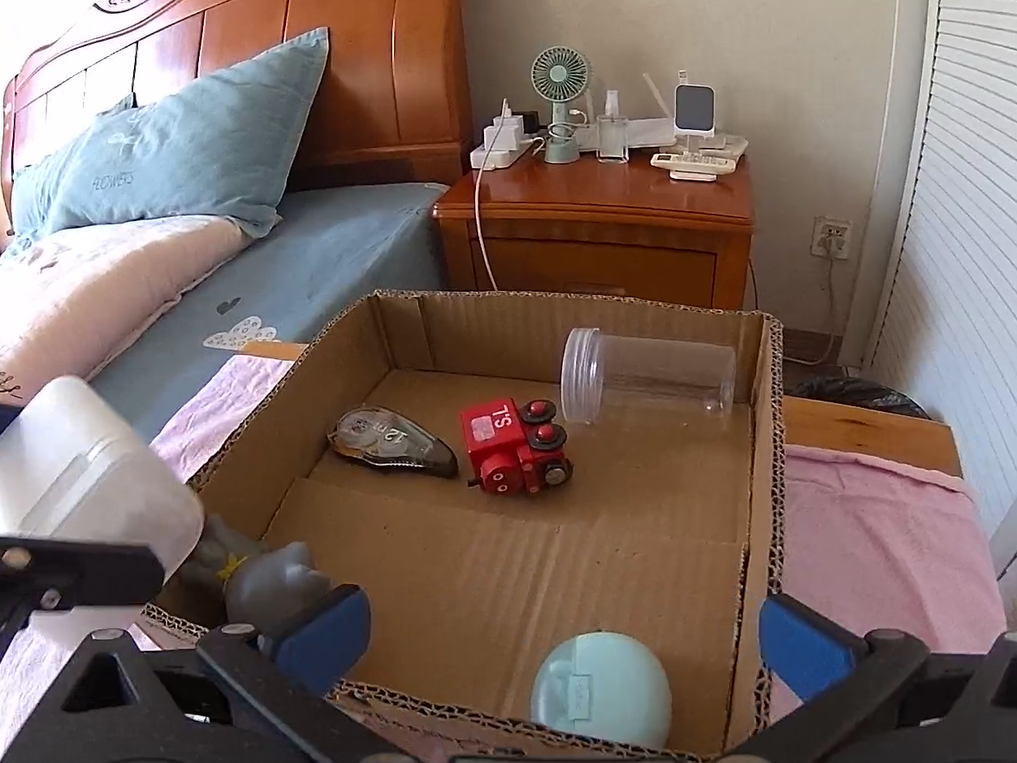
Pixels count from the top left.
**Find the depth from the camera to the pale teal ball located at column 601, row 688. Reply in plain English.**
The camera is 20.4 centimetres from the pale teal ball located at column 601, row 688.

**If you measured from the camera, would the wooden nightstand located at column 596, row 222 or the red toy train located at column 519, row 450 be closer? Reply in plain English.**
It looks like the red toy train is nearer.

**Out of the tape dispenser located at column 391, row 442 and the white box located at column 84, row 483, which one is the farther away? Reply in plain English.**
The tape dispenser is further.

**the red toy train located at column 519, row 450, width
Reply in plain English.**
4.9 centimetres wide.

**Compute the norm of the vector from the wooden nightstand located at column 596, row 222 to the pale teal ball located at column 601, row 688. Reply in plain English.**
Just about 73.5 centimetres.

